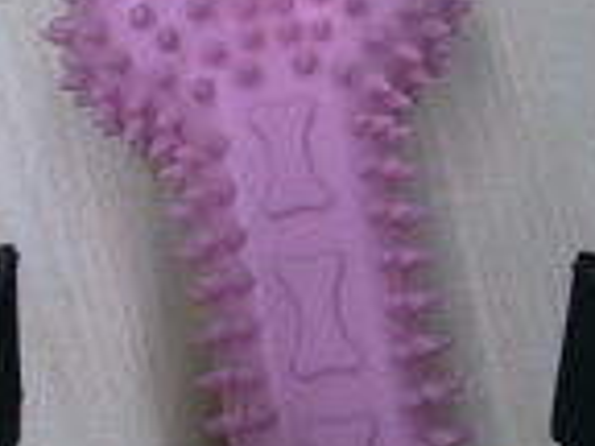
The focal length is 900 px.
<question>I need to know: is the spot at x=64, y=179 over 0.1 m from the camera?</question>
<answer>Yep.</answer>
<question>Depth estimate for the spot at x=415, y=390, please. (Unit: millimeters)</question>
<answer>113 mm.</answer>
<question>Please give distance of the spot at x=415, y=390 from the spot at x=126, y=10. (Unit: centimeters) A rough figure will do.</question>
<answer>6 cm.</answer>
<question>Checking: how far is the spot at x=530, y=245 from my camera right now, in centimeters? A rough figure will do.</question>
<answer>14 cm.</answer>
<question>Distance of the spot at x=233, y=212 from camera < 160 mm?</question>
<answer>Yep.</answer>
